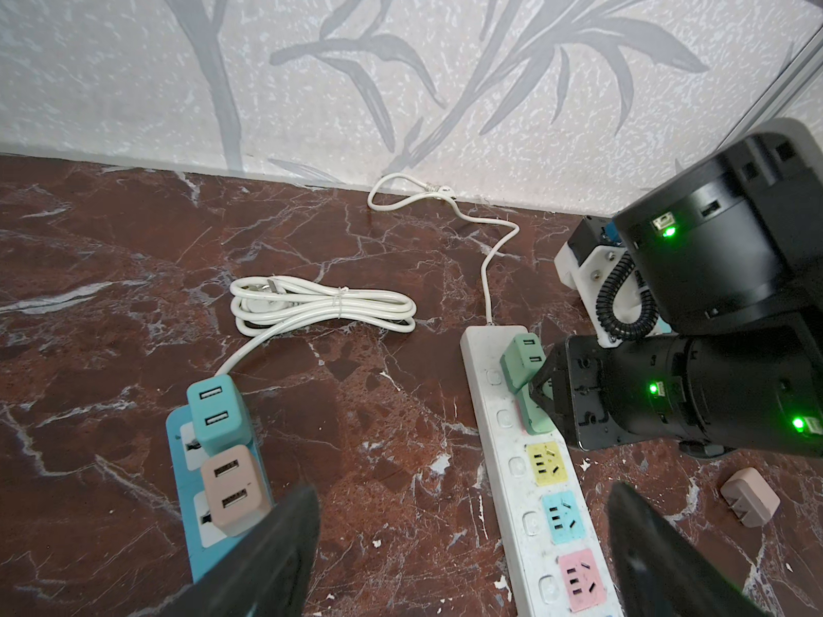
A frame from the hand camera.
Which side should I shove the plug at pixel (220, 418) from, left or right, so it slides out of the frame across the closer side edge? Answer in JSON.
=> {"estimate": "right"}
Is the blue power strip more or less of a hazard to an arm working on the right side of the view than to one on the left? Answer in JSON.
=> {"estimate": "less"}
